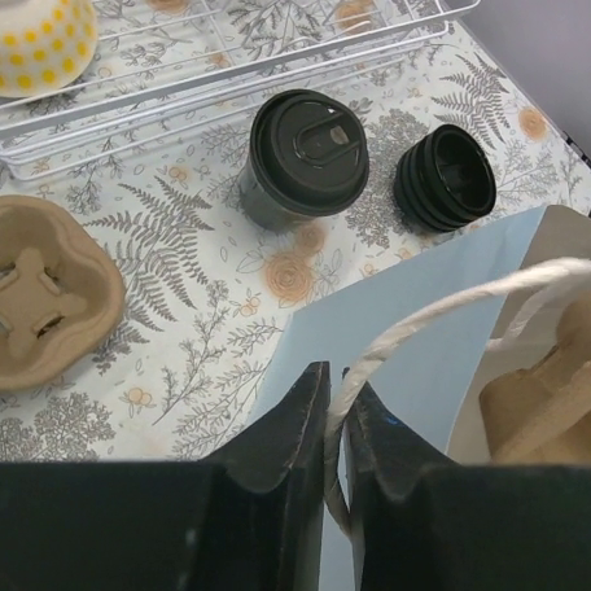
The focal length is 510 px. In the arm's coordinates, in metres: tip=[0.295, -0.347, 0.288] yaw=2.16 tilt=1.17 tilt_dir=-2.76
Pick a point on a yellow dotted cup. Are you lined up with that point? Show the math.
Yellow dotted cup: at (5, 48)
Going straight down, the gripper lands at: (191, 415)
Error right in the picture ≈ -0.142 m
Error up in the picture ≈ 0.226 m
Picture right, in the arm's axes = (cos(yaw), sin(yaw)) = (cos(2.16), sin(2.16)) = (-0.556, 0.831)
Picture up, in the arm's axes = (-sin(yaw), cos(yaw)) = (-0.831, -0.556)
Move = error right × picture right + error up × picture up = -0.142 × (-0.556, 0.831) + 0.226 × (-0.831, -0.556) = (-0.109, -0.244) m
Target = tip + move = (0.295, -0.347) + (-0.109, -0.244) = (0.186, -0.591) m
Length of the move = √((-0.109)² + (-0.244)²) = 0.267 m
Lined up (within 0.02 m)? 0.267 ≥ 0.02, so no
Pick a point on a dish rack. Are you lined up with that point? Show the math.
Dish rack: at (178, 65)
Going straight down, the gripper lands at: (191, 415)
Error right in the picture ≈ -0.033 m
Error up in the picture ≈ 0.288 m
Picture right, in the arm's axes = (cos(yaw), sin(yaw)) = (cos(2.16), sin(2.16)) = (-0.556, 0.831)
Picture up, in the arm's axes = (-sin(yaw), cos(yaw)) = (-0.831, -0.556)
Move = error right × picture right + error up × picture up = -0.033 × (-0.556, 0.831) + 0.288 × (-0.831, -0.556) = (-0.221, -0.188) m
Target = tip + move = (0.295, -0.347) + (-0.221, -0.188) = (0.074, -0.535) m
Length of the move = √((-0.221)² + (-0.188)²) = 0.290 m
Lined up (within 0.02 m)? 0.290 ≥ 0.02, so no
